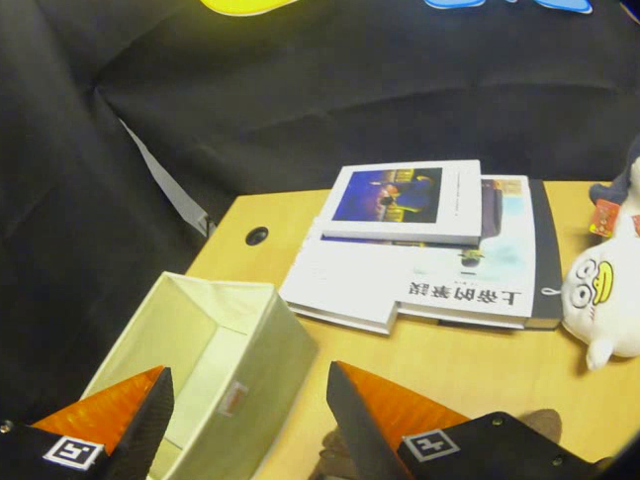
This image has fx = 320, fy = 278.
Q1. From where the camera is, is point (194,240) the more distant one compared to the table at (457,372)?
A: No B: Yes
A1. B: Yes

Q2. What distance is point (260,160) from the camera at?
A: 386.9 cm B: 226.7 cm C: 77.8 cm D: 132.8 cm
A2. C: 77.8 cm

Q3. Is point (387,293) or point (189,247) the nearer one?
A: point (387,293) B: point (189,247)
A3. A: point (387,293)

Q4. So how far away from us is point (288,280) in this picture?
A: 444.1 cm B: 206.5 cm C: 44.7 cm D: 96.0 cm
A4. C: 44.7 cm

Q5. I want to know how far point (429,390) is from the camera.
A: 33.2 cm B: 16.6 cm C: 66.7 cm
A5. A: 33.2 cm

Q6. Estimate the distance from the camera to point (52,157).
A: 34.0 cm B: 63.3 cm
A6. B: 63.3 cm

Q7. What is the Euclidean distance between point (194,240) and point (189,247)?
A: 6.2 cm B: 3.4 cm C: 1.9 cm D: 1.0 cm
A7. B: 3.4 cm

